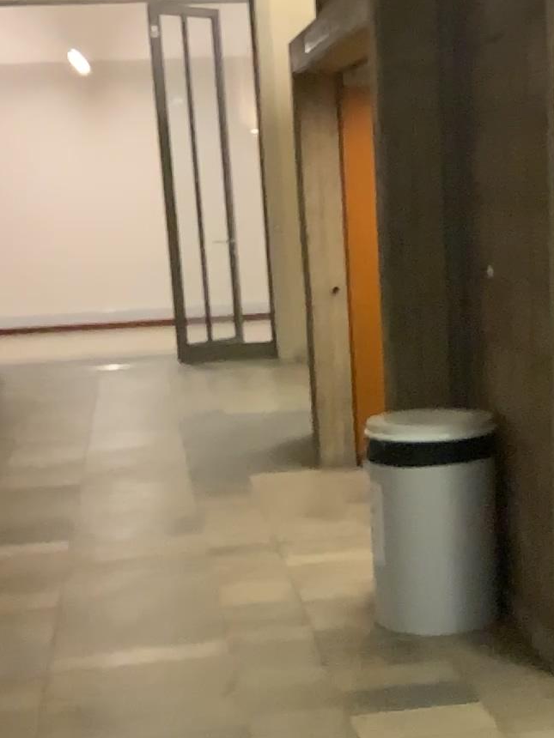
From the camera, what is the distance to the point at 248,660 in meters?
4.47

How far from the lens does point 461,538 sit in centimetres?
461

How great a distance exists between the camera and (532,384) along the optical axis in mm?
4436

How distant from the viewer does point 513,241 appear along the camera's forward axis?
4.60m

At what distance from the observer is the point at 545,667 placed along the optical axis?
4259mm

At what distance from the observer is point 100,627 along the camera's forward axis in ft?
15.9

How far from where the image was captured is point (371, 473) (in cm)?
467

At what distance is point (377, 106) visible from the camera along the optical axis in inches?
200
